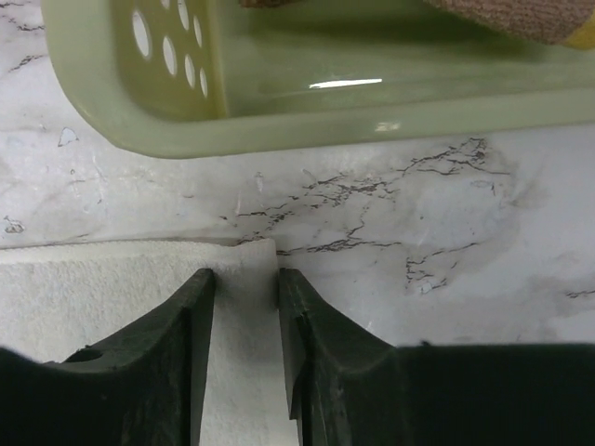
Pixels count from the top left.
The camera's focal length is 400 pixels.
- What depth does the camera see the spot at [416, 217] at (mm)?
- 152 mm.
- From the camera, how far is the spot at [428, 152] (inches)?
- 5.9 in.
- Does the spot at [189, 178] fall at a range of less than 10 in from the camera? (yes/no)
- Yes.
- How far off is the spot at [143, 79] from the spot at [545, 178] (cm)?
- 14.3 cm.
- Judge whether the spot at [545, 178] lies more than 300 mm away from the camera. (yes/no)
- No.
